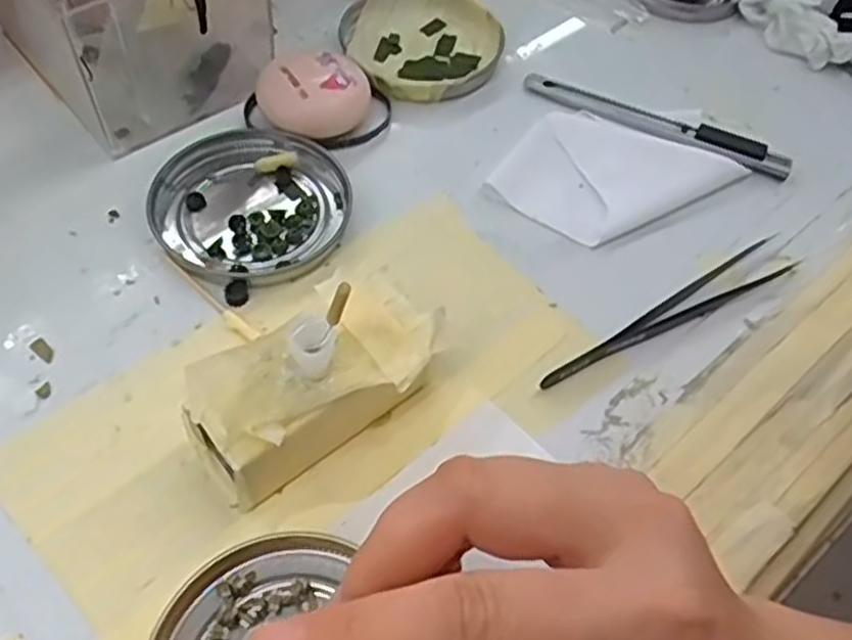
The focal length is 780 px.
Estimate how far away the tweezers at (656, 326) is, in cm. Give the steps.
Opposite edges: (542, 388), (798, 261)
True size across the line of sight ≈ 11.2 cm
Apparent size = sqrt((798 - 542)^2 + (388 - 261)^2) = 286 px
Depth = focal length * true size / apparent size = 780 * 11.2 / 286 = 30.5 cm
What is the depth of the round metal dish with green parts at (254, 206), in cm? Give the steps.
Opposite edges: (145, 203), (353, 203)
True size across the line of sight ≈ 8.5 cm
Apparent size = 353 - 145 = 208 px
Depth = focal length * true size / apparent size = 780 * 8.5 / 208 = 31.9 cm
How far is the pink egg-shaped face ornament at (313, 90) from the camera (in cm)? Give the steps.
Opposite edges: (255, 95), (371, 95)
True size across the line of sight ≈ 5.2 cm
Apparent size = 371 - 255 = 116 px
Depth = focal length * true size / apparent size = 780 * 5.2 / 116 = 35.0 cm
